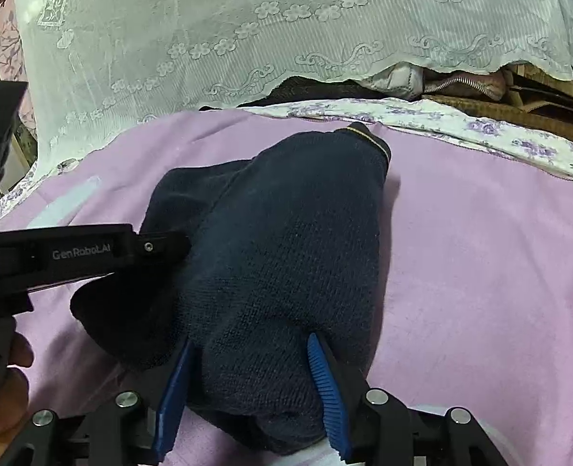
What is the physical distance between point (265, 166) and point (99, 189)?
330mm

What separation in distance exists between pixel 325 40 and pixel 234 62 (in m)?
0.20

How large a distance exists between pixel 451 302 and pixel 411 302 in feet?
0.09

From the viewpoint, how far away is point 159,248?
14.3cm

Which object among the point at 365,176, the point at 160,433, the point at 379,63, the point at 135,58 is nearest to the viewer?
the point at 160,433

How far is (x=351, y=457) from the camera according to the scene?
5.8 cm

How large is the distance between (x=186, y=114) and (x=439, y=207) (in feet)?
1.63

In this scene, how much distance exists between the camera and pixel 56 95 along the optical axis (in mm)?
651

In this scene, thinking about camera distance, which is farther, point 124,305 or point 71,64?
point 71,64

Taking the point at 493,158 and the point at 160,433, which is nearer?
the point at 160,433

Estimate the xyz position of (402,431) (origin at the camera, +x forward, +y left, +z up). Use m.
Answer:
(0.059, -0.032, -0.049)

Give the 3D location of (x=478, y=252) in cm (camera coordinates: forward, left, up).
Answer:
(17.5, -13.5, -0.9)

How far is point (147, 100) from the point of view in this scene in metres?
0.65

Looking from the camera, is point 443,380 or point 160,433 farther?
point 443,380

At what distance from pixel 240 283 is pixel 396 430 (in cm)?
8.2

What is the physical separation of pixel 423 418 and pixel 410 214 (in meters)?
0.17

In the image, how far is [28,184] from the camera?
0.68 metres

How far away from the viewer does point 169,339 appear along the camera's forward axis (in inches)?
4.69

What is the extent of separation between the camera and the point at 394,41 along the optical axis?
0.41 m

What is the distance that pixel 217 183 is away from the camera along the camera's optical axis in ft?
0.71

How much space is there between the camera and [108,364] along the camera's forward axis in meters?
0.14

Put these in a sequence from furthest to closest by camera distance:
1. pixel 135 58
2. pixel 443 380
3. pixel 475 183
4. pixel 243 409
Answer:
1. pixel 135 58
2. pixel 475 183
3. pixel 443 380
4. pixel 243 409

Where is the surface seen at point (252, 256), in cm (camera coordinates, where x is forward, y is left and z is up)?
(12.6, 1.5, -1.0)
